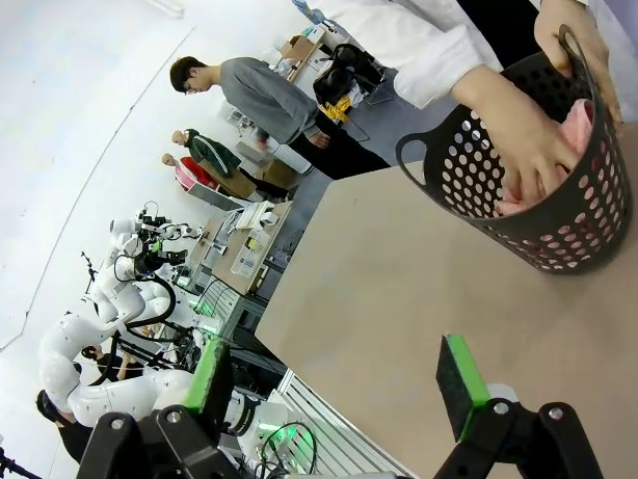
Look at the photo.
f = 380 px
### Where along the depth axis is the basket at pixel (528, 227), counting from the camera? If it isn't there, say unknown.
roughly 32.2 centimeters

